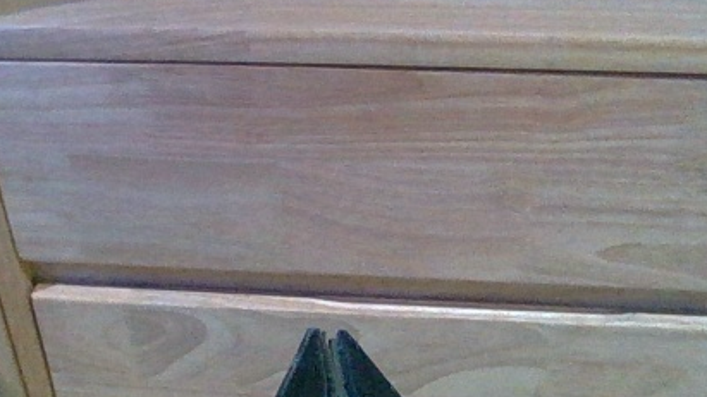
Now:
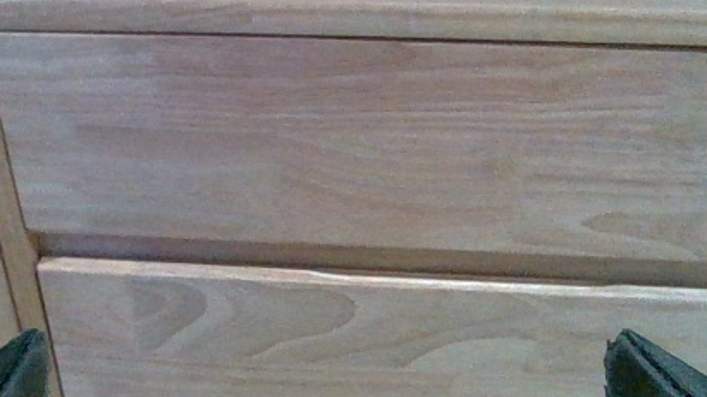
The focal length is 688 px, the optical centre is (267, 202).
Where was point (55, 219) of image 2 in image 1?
[49, 248]
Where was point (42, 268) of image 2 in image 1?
[36, 297]
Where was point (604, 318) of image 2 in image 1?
[618, 347]
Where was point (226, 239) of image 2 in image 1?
[226, 269]
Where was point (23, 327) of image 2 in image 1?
[18, 354]
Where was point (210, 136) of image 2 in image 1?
[208, 166]
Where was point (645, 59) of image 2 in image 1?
[667, 88]
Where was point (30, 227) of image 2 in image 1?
[23, 256]
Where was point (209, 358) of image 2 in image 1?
[209, 385]
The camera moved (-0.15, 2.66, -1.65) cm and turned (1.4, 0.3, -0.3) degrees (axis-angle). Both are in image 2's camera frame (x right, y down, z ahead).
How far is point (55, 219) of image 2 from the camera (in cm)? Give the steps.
Match in image 1: (49, 248)
Lens distortion: small
Without the rotation = (49, 248) rotated by (-1.4, -0.3, 0.3) degrees = (44, 264)
Shift in y = 264 - 219 = 45 px
Pixels from centre = 264 - 202 = 62 px
Depth = (focal length * move down - pixels from centre * move ahead) / shift = (688 * 2.66 - 62 * (-1.65)) / 45 = (1830.08 - (-102.3)) / 45 = 1932.38 / 45 = 42.9 cm
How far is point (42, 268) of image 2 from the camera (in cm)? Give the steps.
Match in image 1: (36, 297)
Lens distortion: small
Without the rotation = (36, 297) rotated by (-1.4, -0.3, 0.3) degrees = (31, 313)
Shift in y = 313 - 268 = 45 px
Pixels from centre = 313 - 202 = 111 px
Depth = (focal length * move down - pixels from centre * move ahead) / shift = (688 * 2.66 - 111 * (-1.65)) / 45 = (1830.08 - (-183.15)) / 45 = 2013.23 / 45 = 44.7 cm
